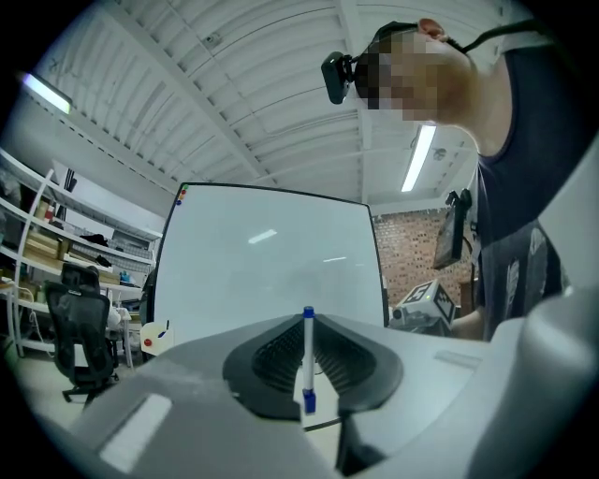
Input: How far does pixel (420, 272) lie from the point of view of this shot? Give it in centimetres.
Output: around 194.2 centimetres
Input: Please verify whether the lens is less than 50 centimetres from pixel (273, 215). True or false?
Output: false
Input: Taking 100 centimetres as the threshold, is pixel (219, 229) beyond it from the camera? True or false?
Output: false
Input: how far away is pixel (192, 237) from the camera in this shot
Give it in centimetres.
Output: around 55.1 centimetres
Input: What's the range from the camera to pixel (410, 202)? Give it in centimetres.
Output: around 226.7 centimetres
